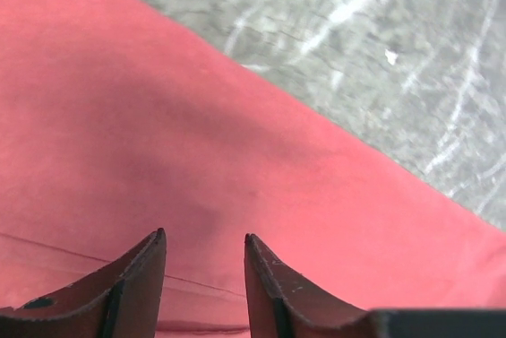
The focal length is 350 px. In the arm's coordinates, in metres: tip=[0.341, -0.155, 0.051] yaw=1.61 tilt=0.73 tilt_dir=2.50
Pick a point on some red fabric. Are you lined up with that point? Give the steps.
Red fabric: pixel (92, 126)
Where the gripper would land if lowered vertically: (170, 211)
Gap right in the image ~ -0.034 m
Gap up in the image ~ 0.045 m
Image right, in the arm's axes = (cos(yaw), sin(yaw)) = (cos(1.61), sin(1.61)) = (-0.039, 0.999)
Image up, in the arm's axes = (-sin(yaw), cos(yaw)) = (-0.999, -0.039)
Move = gap right * image right + gap up * image up = -0.034 * (-0.039, 0.999) + 0.045 * (-0.999, -0.039) = (-0.044, -0.036) m
Target = tip + move = (0.341, -0.155) + (-0.044, -0.036) = (0.297, -0.191) m
Distance to move = sqrt((-0.044)**2 + (-0.036)**2) = 0.057 m
Lined up (within 0.02 m)? 0.057 >= 0.02, so no
